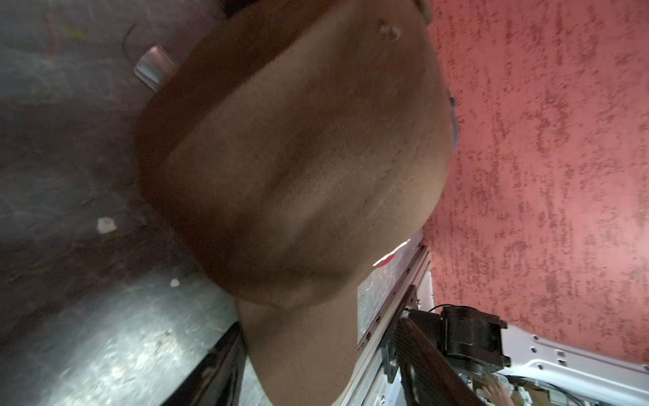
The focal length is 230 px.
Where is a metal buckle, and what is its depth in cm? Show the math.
Pixel: (155, 66)
Edges: (142, 81), (166, 52)
Apparent size = √((166 - 142)² + (81 - 52)²) = 38 px
Physical size ≈ 2.2 cm
Depth = focal length × physical size / apparent size = 230 × 2.2 / 38 = 13.3 cm
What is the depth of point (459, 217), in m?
0.636
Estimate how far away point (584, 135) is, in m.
0.481
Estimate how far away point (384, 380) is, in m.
0.349
